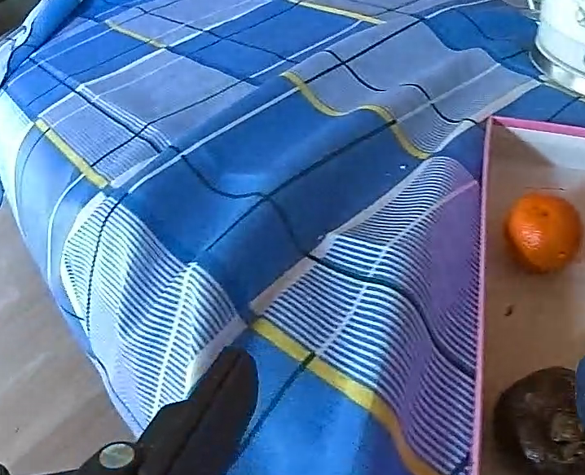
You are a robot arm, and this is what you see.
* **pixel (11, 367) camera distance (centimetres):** 87.5
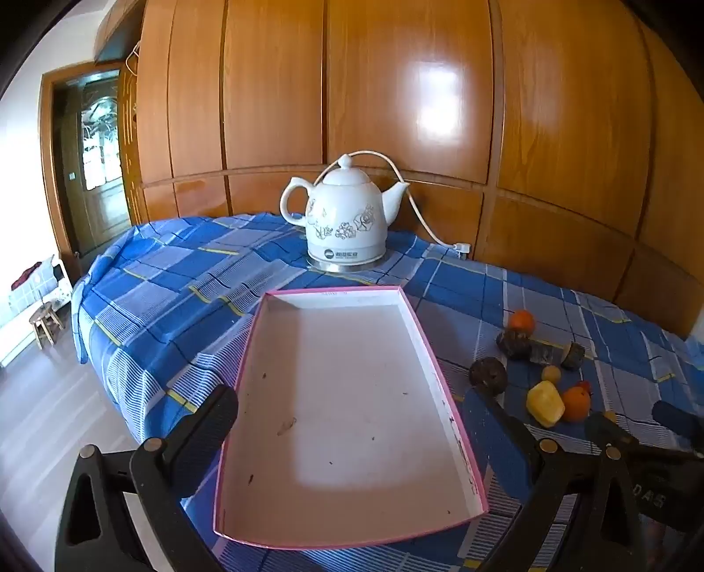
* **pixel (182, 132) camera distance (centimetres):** 71.3
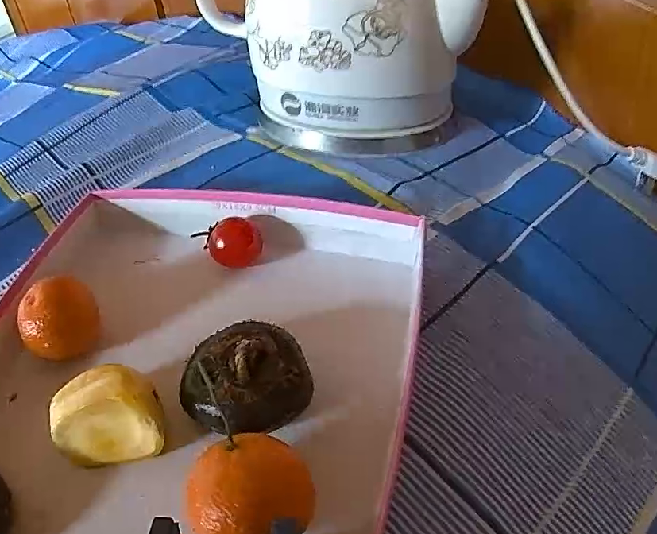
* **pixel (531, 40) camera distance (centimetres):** 38.2
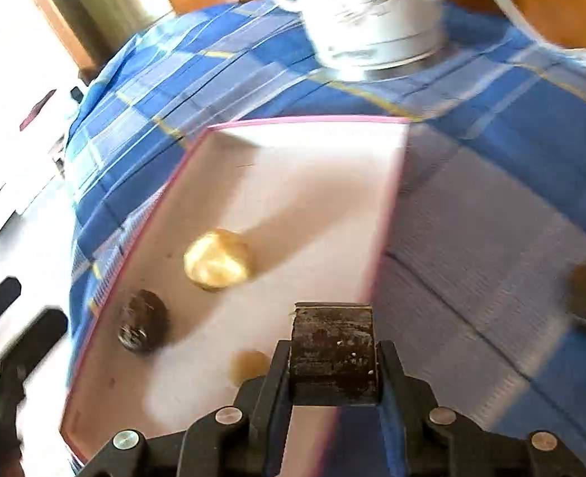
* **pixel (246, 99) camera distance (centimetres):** 37.2
